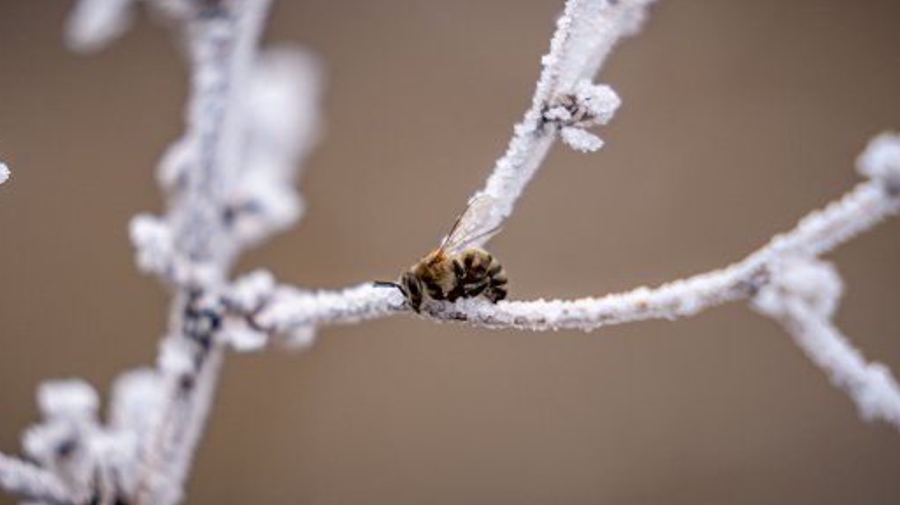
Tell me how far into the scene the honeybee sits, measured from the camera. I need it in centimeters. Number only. 12.1
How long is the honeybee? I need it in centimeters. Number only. 1.3
